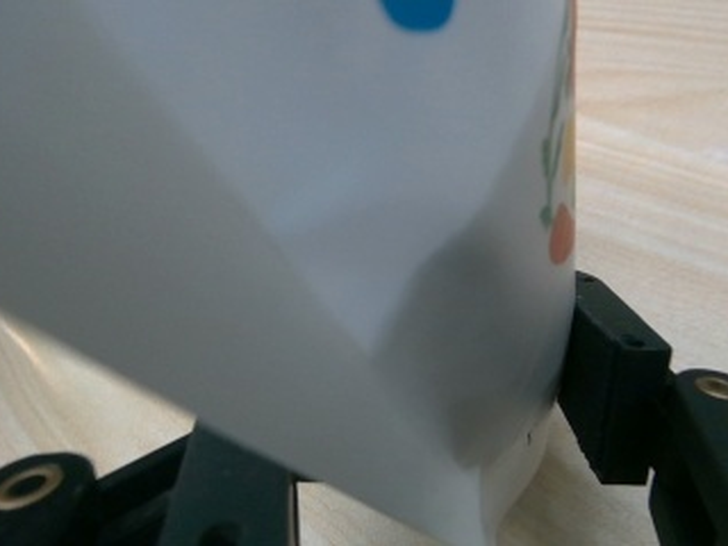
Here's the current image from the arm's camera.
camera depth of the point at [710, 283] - 12 centimetres.
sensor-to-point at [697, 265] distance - 13 centimetres.
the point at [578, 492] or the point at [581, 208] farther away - The point at [581, 208].
